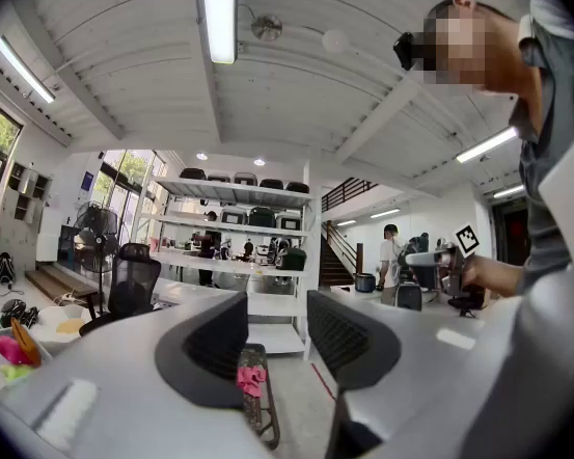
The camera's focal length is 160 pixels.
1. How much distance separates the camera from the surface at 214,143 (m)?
2.026 m
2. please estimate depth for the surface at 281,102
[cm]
149.3 cm
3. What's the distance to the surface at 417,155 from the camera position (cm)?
211.3 cm
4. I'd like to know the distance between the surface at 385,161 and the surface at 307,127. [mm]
1664 mm
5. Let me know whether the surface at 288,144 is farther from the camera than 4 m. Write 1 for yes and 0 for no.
0
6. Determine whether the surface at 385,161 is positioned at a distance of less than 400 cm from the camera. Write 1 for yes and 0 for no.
1
